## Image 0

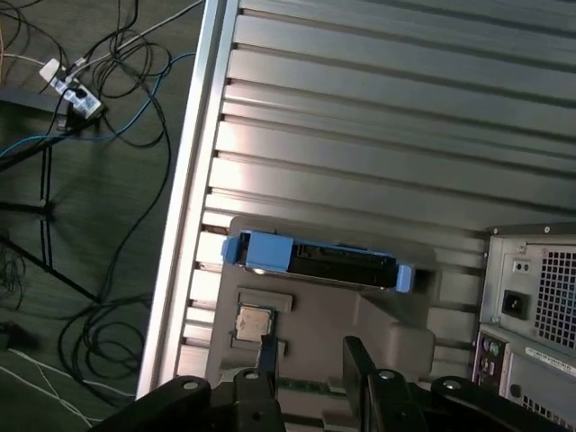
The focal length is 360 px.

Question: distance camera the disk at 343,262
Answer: Approximately 22.1 centimetres.

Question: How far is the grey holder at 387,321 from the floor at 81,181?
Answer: Approximately 123.3 centimetres.

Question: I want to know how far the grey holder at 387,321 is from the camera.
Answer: Approximately 25.1 centimetres.

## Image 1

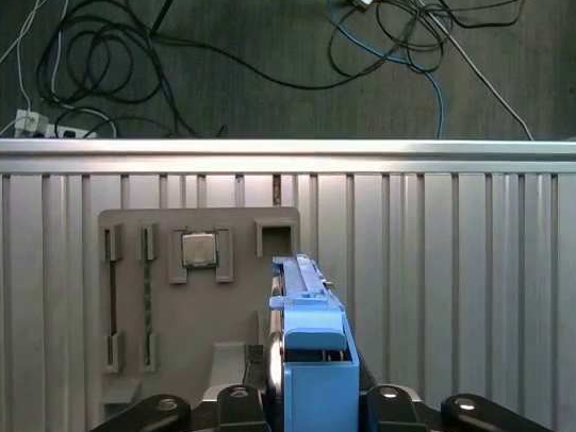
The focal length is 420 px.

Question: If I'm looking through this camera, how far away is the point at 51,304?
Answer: Approximately 43.1 centimetres.

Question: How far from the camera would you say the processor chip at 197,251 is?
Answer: Approximately 42.5 centimetres.

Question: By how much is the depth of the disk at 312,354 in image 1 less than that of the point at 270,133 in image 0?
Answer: 25.8 centimetres.

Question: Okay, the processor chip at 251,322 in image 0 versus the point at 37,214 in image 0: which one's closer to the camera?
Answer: The processor chip at 251,322 in image 0.

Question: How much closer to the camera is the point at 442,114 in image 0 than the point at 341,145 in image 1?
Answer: 7.4 centimetres.

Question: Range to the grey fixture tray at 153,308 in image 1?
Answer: Approximately 43.1 centimetres.

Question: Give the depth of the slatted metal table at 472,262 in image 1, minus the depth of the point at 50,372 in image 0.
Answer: -69.7 centimetres.

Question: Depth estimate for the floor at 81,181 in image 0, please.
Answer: Approximately 119.4 centimetres.

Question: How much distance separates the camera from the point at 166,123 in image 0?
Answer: Approximately 121.0 centimetres.

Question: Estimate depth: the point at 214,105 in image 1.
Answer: Approximately 127.8 centimetres.

